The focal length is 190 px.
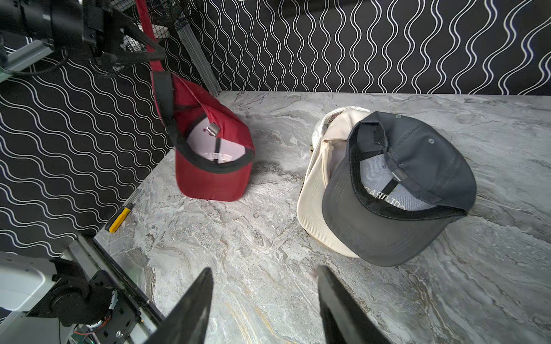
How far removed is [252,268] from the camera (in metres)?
0.389

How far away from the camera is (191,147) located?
16.80 inches

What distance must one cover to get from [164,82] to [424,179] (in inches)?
19.34

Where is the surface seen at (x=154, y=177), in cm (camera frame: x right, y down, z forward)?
(-38.7, 2.9, 66.4)

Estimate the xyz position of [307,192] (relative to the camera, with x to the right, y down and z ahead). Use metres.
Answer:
(0.072, 0.041, 0.343)

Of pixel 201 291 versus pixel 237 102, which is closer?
pixel 201 291

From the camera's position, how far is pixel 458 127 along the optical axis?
0.433 meters

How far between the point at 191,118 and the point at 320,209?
1.075ft

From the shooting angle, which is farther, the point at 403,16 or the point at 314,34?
the point at 314,34

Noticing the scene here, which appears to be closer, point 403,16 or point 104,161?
point 403,16

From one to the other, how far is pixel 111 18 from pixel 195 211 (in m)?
0.397

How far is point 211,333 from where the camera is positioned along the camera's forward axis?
0.344 metres

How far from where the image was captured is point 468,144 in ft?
1.330

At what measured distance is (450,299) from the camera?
0.280 m

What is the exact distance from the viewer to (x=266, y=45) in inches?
26.25

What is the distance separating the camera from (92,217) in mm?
620

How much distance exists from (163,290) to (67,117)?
519 millimetres
